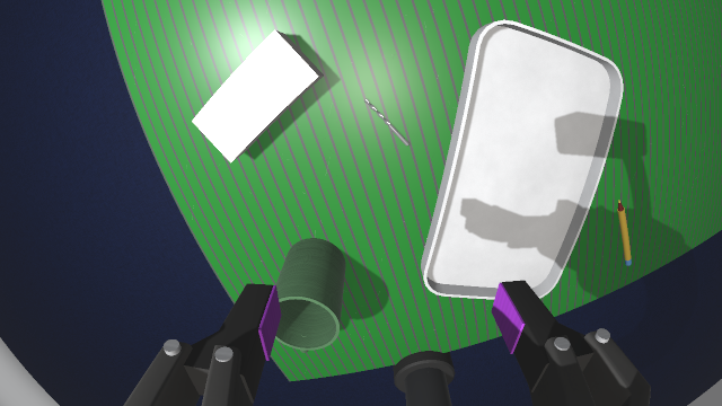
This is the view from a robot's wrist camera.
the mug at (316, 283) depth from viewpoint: 285mm
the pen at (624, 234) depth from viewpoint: 339mm
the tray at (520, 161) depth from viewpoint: 313mm
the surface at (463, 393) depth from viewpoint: 1568mm
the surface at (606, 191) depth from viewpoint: 326mm
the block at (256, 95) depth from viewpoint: 261mm
